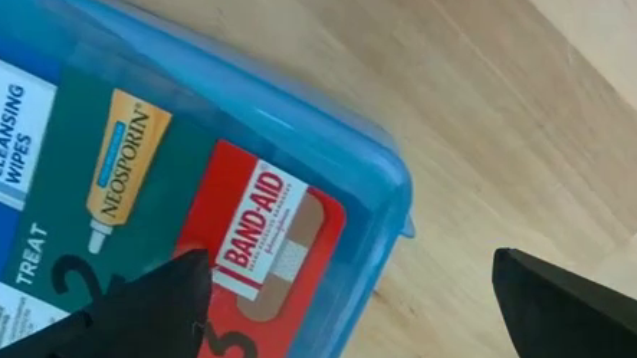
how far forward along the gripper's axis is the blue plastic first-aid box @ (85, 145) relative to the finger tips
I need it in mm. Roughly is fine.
Roughly 9 millimetres.
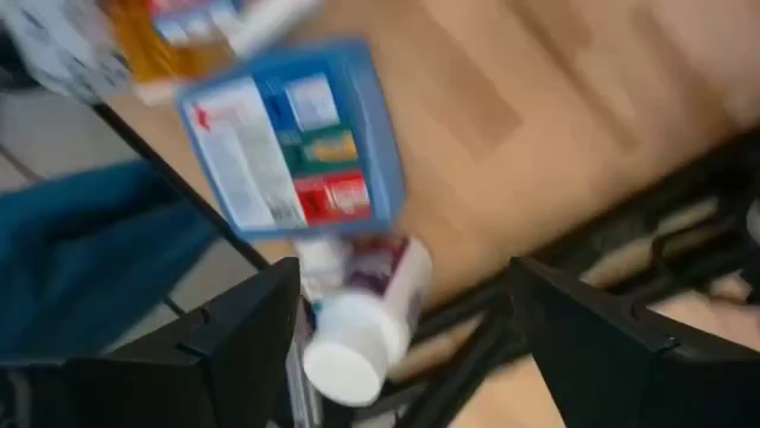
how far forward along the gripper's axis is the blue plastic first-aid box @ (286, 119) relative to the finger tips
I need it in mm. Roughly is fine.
Roughly 176 millimetres.
